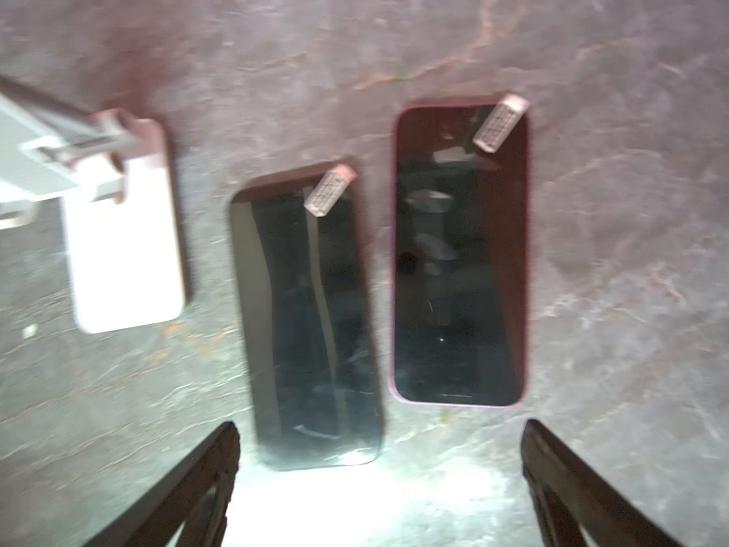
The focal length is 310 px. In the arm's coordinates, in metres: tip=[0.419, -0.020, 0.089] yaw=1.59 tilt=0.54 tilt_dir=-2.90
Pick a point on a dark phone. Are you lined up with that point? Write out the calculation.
Dark phone: at (296, 260)
Where the gripper would land: (388, 372)
Error right in the image ≈ -0.050 m
Error up in the image ≈ 0.057 m
Image right, in the arm's axes = (cos(yaw), sin(yaw)) = (cos(1.59), sin(1.59)) = (-0.019, 1.000)
Image up, in the arm's axes = (-sin(yaw), cos(yaw)) = (-1.000, -0.019)
Move = error right × image right + error up × image up = -0.050 × (-0.019, 1.000) + 0.057 × (-1.000, -0.019) = (-0.056, -0.051) m
New position = tip + move = (0.419, -0.020) + (-0.056, -0.051) = (0.363, -0.071) m
Length of the move = √((-0.056)² + (-0.051)²) = 0.076 m
Lined up (within 0.02 m)? 0.076 ≥ 0.02, so no
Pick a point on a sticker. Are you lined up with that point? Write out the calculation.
Sticker: at (339, 177)
Where the gripper would land: (388, 372)
Error right in the image ≈ -0.026 m
Error up in the image ≈ 0.099 m
Image right, in the arm's axes = (cos(yaw), sin(yaw)) = (cos(1.59), sin(1.59)) = (-0.019, 1.000)
Image up, in the arm's axes = (-sin(yaw), cos(yaw)) = (-1.000, -0.019)
Move = error right × image right + error up × image up = -0.026 × (-0.019, 1.000) + 0.099 × (-1.000, -0.019) = (-0.099, -0.028) m
New position = tip + move = (0.419, -0.020) + (-0.099, -0.028) = (0.320, -0.048) m
Length of the move = √((-0.099)² + (-0.028)²) = 0.103 m
Lined up (within 0.02 m)? 0.103 ≥ 0.02, so no
